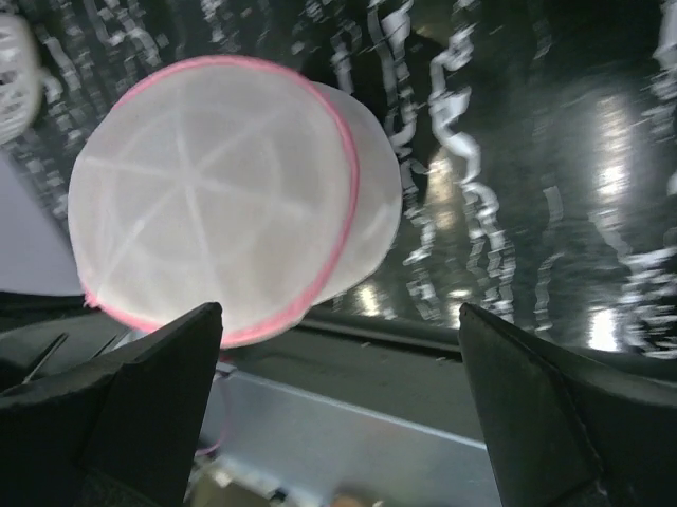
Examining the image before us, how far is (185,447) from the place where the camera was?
4.51 inches

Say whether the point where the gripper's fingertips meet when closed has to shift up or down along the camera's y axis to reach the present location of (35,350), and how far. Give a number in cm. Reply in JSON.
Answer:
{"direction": "down", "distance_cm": 3.0}

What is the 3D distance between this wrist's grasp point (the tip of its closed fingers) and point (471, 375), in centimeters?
5.0

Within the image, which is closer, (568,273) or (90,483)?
(90,483)

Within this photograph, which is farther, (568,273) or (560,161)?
(568,273)

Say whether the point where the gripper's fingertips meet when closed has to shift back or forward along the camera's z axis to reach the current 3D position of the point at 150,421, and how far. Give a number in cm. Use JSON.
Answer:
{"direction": "back", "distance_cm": 5.5}

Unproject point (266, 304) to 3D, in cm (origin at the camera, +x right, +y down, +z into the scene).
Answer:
(-3.7, 2.3, 20.1)

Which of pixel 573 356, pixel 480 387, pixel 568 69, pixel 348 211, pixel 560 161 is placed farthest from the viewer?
pixel 560 161

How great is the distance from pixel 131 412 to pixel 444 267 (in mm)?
296

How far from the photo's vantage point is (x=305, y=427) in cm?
64.7

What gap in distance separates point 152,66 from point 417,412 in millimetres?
456

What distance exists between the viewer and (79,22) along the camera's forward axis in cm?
39.7

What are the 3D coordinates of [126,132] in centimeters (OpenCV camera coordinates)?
(-11.0, -6.4, 20.8)

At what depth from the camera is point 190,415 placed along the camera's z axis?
0.12 m

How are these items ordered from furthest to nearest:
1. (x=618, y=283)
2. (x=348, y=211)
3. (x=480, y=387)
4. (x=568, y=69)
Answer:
(x=618, y=283), (x=568, y=69), (x=348, y=211), (x=480, y=387)

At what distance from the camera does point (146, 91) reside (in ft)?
0.69

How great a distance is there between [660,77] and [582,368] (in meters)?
0.21

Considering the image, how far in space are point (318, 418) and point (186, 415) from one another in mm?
529

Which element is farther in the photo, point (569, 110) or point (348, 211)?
point (569, 110)

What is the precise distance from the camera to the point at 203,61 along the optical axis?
21.0 cm

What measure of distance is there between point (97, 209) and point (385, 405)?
39.8 cm

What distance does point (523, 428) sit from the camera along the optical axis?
9.7 centimetres

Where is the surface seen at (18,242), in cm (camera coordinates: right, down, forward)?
(-54.8, -2.6, 69.2)

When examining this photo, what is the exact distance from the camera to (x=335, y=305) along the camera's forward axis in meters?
0.45

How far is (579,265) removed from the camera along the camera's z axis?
0.29 m

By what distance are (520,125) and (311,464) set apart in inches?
25.96

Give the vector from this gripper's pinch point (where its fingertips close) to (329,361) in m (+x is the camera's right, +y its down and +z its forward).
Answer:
(-0.014, 0.108, 0.361)
